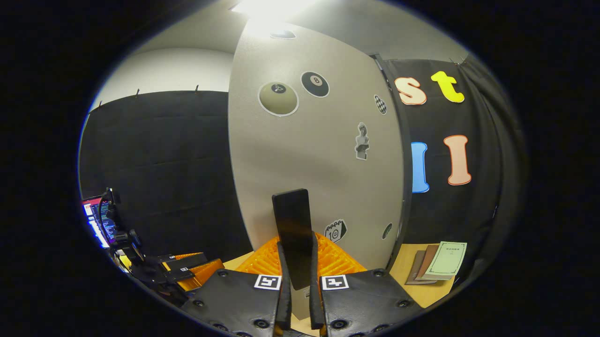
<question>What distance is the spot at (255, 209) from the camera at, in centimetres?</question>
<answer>12.3 centimetres</answer>
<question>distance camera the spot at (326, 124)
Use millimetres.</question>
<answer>169 millimetres</answer>
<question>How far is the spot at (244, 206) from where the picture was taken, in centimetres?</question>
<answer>11.8 centimetres</answer>
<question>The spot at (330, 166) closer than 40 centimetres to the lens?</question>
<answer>yes</answer>
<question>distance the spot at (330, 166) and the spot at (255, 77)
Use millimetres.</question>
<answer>143 millimetres</answer>
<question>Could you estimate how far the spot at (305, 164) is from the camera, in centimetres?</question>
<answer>15.5 centimetres</answer>
